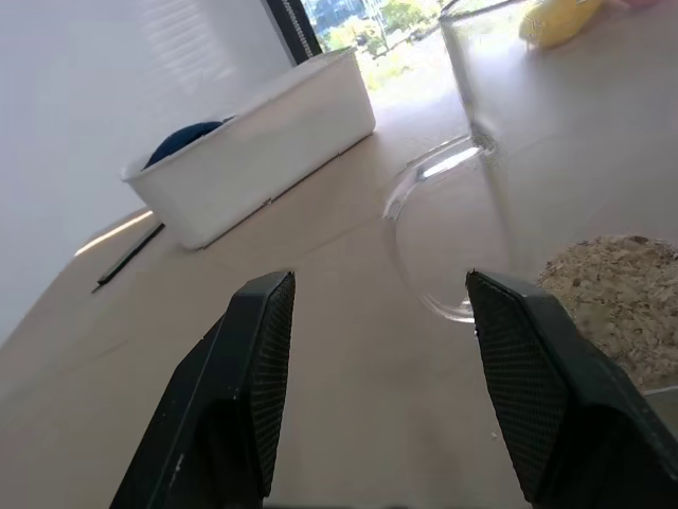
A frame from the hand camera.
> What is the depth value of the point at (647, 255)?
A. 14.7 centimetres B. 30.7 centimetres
A
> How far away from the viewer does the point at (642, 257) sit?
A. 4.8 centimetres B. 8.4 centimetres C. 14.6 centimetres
C
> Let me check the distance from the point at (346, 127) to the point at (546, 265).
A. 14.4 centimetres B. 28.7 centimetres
B
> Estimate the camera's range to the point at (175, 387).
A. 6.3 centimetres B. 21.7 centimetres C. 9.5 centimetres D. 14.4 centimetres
A
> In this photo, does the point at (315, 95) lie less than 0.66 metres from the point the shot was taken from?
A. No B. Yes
B
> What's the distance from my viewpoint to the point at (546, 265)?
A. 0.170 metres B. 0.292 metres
A
